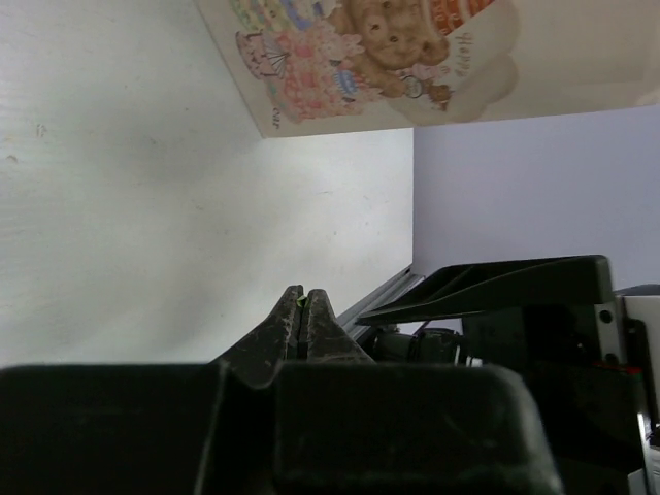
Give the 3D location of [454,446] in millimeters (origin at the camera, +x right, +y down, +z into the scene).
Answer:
(10, 15, 30)

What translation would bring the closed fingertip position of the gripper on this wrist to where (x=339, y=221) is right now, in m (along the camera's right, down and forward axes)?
(0.027, -0.054, 0.346)

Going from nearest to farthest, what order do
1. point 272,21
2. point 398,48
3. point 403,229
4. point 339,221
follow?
1. point 398,48
2. point 272,21
3. point 339,221
4. point 403,229

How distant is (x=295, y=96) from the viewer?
0.30 m

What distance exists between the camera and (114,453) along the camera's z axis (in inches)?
1.19

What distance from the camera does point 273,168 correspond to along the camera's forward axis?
0.37m

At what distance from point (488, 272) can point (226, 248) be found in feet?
0.63

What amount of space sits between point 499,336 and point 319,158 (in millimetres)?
276

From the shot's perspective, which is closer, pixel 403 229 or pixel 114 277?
pixel 114 277

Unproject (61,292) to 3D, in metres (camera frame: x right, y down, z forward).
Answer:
(-0.135, 0.021, 0.208)

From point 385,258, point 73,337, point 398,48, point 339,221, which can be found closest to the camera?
point 73,337

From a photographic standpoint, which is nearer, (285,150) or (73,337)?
(73,337)

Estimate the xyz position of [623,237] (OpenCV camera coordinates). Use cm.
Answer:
(50.9, -2.3, 67.6)

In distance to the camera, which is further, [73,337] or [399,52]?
[399,52]

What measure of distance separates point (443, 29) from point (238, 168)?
17.9 centimetres

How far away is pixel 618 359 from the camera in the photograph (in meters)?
0.18

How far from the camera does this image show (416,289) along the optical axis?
0.832ft

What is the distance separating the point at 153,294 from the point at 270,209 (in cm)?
14.0

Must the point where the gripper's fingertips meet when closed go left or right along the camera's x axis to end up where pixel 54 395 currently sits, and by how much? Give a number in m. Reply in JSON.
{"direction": "left", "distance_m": 0.017}

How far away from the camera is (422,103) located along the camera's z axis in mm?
262

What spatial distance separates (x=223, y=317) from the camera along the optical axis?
31.9 centimetres

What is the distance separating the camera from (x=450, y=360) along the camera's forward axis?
1.716 ft

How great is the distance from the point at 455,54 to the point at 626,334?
16.9 centimetres

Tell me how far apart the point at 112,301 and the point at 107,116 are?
0.346ft

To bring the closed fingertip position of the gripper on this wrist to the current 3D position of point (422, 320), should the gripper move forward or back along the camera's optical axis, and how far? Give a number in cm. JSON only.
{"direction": "forward", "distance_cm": 6.7}

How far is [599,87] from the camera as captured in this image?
20.9 cm

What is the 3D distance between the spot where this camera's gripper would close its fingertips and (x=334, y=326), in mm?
47
